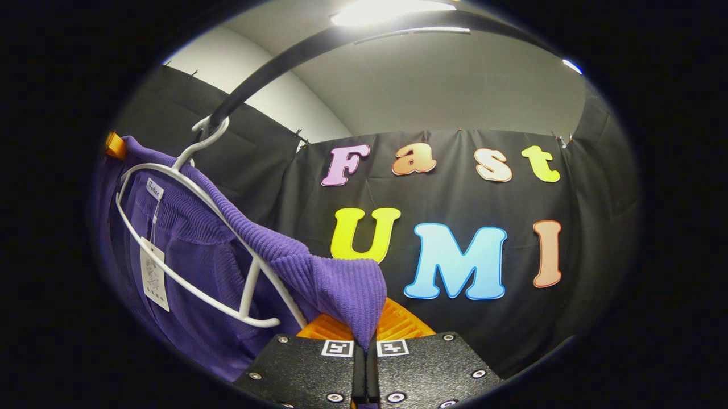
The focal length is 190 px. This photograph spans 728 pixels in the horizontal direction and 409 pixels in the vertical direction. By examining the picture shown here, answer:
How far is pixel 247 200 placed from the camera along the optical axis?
990mm

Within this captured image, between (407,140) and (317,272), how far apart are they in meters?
1.107

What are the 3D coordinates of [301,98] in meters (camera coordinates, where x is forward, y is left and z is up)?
(1.722, 0.770, 1.524)

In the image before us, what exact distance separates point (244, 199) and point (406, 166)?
1.002 metres

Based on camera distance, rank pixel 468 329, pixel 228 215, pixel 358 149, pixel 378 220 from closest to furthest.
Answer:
pixel 228 215 → pixel 468 329 → pixel 378 220 → pixel 358 149

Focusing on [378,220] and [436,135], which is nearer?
[378,220]

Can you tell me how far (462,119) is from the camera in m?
2.102

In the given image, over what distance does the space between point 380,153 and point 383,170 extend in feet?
0.545

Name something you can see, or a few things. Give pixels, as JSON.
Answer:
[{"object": "paper tag", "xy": [153, 272]}]

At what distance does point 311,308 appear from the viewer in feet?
0.336

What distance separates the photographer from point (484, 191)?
26.69 inches

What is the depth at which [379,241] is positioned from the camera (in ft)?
2.400

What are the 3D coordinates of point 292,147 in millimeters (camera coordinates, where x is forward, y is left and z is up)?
(1360, 609, 583)

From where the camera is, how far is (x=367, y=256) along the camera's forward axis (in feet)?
2.358

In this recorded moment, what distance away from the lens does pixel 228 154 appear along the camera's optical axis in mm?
879

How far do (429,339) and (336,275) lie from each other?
0.217ft

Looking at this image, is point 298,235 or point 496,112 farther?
point 496,112

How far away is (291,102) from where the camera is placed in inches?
61.99
